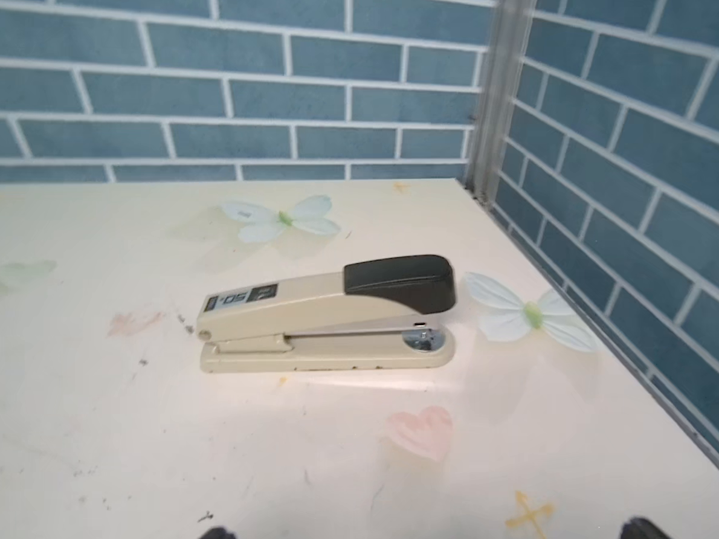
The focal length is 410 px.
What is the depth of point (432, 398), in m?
0.24
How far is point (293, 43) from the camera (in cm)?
41.0
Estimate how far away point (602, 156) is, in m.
0.37
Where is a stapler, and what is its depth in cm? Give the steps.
Location: (353, 316)
Edges: (325, 273), (327, 369)
Size in pixels = sqrt((327 - 325)^2 + (369 - 273)^2) = 96 px
Physical size: about 5.3 cm
Depth = focal length * physical size / size in pixels = 410 * 5.3 / 96 = 22.6 cm
